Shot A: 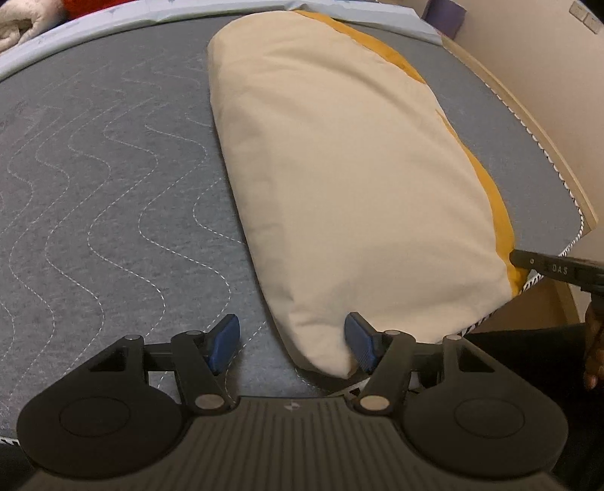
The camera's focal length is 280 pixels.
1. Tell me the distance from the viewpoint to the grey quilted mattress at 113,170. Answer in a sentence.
From where the picture was taken, the grey quilted mattress at 113,170 is about 24.0 centimeters away.
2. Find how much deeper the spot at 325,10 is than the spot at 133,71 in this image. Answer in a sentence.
The front-to-back separation from the spot at 133,71 back to the spot at 325,10 is 26.2 centimeters.
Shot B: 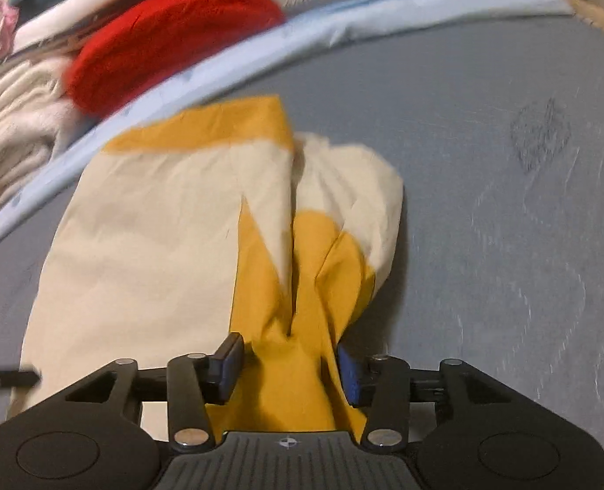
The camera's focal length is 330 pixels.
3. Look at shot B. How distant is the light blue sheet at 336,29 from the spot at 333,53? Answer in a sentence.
The estimated distance from the light blue sheet at 336,29 to the spot at 333,53 is 6.5 centimeters.
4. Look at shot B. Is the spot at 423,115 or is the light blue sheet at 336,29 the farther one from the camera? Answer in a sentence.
Looking at the spot at 423,115 and the light blue sheet at 336,29, the one further back is the light blue sheet at 336,29.
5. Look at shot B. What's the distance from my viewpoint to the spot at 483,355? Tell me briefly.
The depth of the spot at 483,355 is 17.1 centimeters.
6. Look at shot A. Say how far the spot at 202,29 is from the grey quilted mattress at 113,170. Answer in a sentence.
The Euclidean distance from the spot at 202,29 to the grey quilted mattress at 113,170 measures 42.0 centimeters.
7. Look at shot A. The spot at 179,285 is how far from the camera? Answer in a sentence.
The estimated depth of the spot at 179,285 from the camera is 20.3 centimeters.
